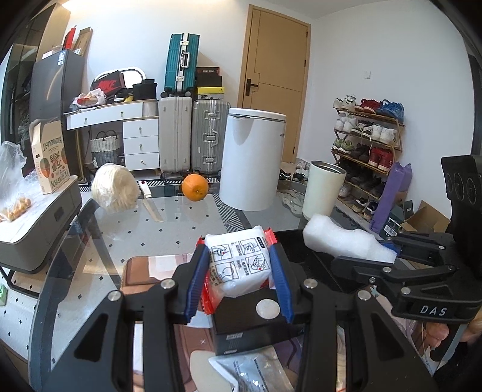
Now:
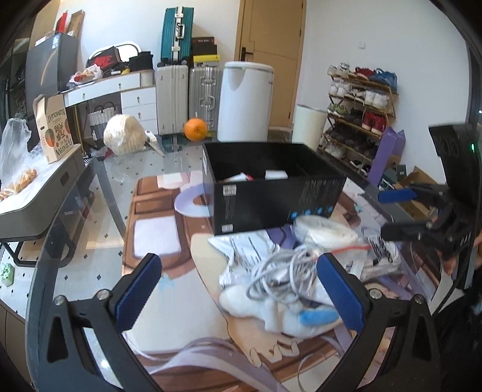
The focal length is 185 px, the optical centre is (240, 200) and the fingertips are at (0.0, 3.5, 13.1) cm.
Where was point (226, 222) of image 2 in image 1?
[229, 346]
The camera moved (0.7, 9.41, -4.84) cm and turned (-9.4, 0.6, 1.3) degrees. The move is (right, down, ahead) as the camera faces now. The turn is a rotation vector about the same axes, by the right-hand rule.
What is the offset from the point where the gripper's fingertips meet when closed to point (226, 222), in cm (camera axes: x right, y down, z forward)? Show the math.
In image 1: (229, 346)
Lens distortion: too large to triangulate
Depth ≈ 20.3 cm
Right of the camera = (x - centre x) × depth / focal length = (226 - 240) × 20.3 / 185 = -1.5 cm
Down from the camera = (y - centre y) × depth / focal length = (222 - 200) × 20.3 / 185 = 2.4 cm
From the fingertips = (right, down, depth) - fingertips = (-1.5, 2.4, 20.3) - (0.0, 3.5, 13.1) = (-1.5, -1.1, 7.2) cm
Would the fingertips close on that exact spot? no
